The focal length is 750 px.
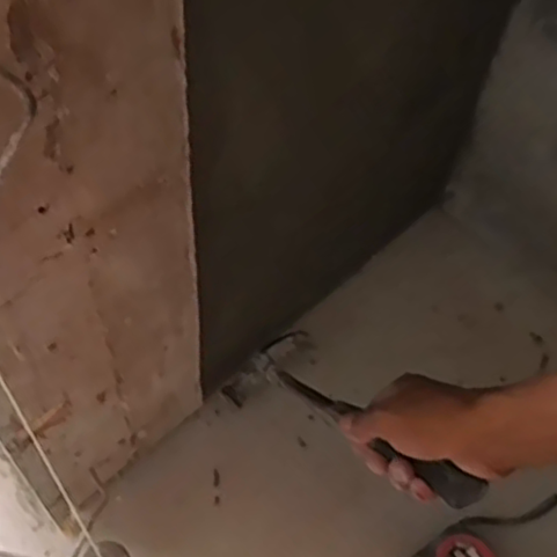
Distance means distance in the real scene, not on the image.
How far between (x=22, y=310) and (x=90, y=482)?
27.4cm

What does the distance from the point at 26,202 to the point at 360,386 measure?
49.1cm

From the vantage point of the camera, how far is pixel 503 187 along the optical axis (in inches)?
32.42

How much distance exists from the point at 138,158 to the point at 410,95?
0.337 meters

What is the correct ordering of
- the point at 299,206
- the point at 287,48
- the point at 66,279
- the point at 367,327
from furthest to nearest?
the point at 367,327
the point at 299,206
the point at 287,48
the point at 66,279

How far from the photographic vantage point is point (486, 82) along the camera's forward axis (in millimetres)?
758

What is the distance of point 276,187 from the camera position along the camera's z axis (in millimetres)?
576

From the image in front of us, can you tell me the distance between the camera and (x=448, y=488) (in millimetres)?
519

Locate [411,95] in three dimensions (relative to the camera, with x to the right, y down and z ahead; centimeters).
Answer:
(11.3, -15.6, 65.2)

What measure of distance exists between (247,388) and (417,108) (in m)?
0.299

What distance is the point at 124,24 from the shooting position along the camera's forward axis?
0.315m

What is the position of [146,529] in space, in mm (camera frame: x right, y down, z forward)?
(-119, 227, 663)

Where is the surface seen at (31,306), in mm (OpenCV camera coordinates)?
(-134, 15, 397)

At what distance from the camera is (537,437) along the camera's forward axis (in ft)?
1.560

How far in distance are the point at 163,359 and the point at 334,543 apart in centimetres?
24.5

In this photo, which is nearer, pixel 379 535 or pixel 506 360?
pixel 379 535

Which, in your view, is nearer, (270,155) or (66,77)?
(66,77)

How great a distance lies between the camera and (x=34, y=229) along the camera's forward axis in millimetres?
357

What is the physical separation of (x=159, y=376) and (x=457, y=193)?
0.445 m

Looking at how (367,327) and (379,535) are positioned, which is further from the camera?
(367,327)

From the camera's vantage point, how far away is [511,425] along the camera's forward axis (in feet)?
1.579

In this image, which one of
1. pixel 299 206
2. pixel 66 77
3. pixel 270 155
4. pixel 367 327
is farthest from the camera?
pixel 367 327

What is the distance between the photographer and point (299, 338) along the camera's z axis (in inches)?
28.16
